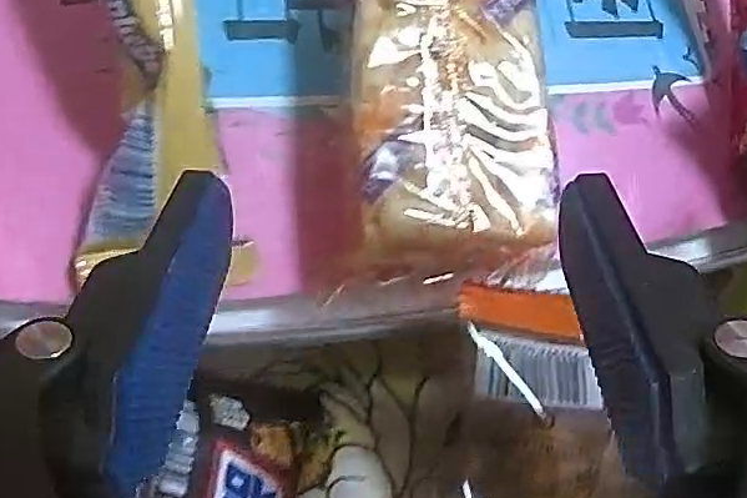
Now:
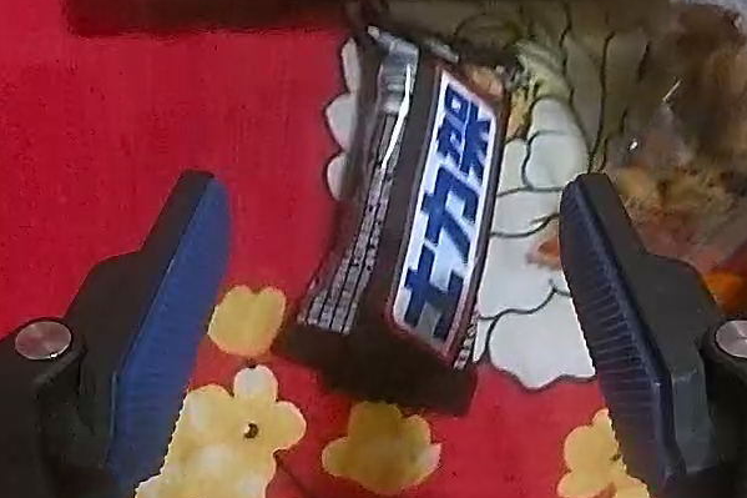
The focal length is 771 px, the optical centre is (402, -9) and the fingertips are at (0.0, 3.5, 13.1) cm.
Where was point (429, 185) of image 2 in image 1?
out of view
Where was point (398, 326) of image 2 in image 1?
out of view
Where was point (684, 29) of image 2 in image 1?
[486, 422]
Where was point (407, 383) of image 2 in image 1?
out of view
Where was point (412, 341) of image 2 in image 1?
out of view
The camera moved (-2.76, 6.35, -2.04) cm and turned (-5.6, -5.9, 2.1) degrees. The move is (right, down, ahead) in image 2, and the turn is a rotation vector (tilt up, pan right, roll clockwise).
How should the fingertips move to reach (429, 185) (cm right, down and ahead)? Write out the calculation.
In image 1: out of view, so can't triangulate
Estimated depth ~ 15.5 cm
Right of the camera = (x - centre x) * depth / focal length = (429 - 402) * 15.5 / 771 = 0.5 cm
Down from the camera = (y - centre y) * depth / focal length = (185 - (-9)) * 15.5 / 771 = 3.9 cm
Offset = (right, down, depth) - fingertips = (0.5, 3.9, 15.5) - (0.0, 3.5, 13.1) = (0.5, 0.4, 2.4) cm
Between the fingers? no
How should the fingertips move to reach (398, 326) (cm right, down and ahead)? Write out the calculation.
In image 1: out of view, so can't triangulate
Estimated depth ~ 14.4 cm
Right of the camera ~ -0.1 cm
Down from the camera ~ 6.7 cm
Offset = (right, down, depth) - fingertips = (-0.1, 6.7, 14.4) - (0.0, 3.5, 13.1) = (-0.1, 3.2, 1.3) cm
Between the fingers? no
